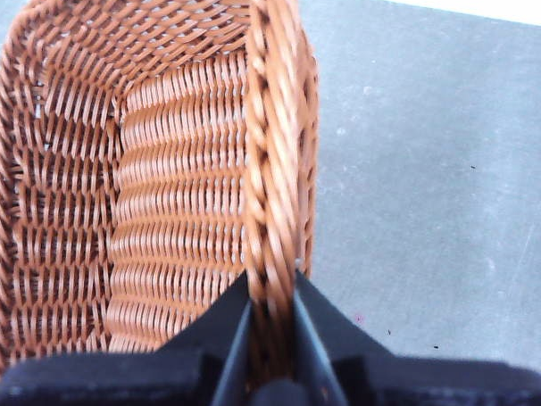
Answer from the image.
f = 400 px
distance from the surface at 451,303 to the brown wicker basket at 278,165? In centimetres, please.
roughly 44.0 centimetres
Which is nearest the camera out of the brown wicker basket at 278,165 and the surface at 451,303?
The brown wicker basket at 278,165 is closer to the camera.
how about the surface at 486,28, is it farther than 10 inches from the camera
Yes.
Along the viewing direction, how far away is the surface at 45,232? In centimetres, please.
It's 23.5 centimetres away.
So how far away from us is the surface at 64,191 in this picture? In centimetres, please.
The depth is 24.4 centimetres.
